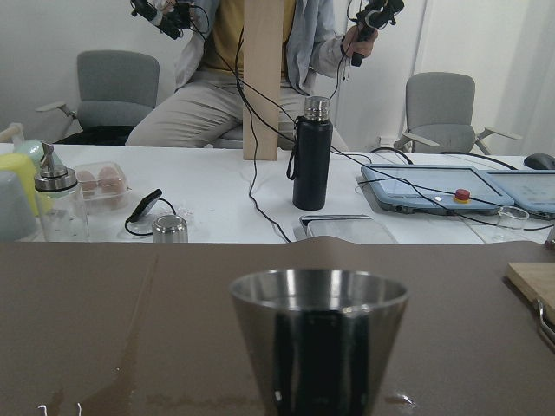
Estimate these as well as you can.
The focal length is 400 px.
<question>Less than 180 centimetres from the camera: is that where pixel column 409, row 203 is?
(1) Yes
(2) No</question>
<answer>(1) Yes</answer>
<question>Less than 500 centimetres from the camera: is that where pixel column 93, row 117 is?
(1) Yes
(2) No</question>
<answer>(1) Yes</answer>
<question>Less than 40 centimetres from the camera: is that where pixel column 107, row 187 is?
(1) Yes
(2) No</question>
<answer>(2) No</answer>
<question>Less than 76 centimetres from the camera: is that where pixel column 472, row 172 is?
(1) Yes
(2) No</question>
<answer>(2) No</answer>
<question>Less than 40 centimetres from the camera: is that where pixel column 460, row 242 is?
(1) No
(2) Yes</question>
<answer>(1) No</answer>
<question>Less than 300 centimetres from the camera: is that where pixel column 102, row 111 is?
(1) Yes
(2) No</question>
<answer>(1) Yes</answer>
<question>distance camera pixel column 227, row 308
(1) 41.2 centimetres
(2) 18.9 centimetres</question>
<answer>(1) 41.2 centimetres</answer>
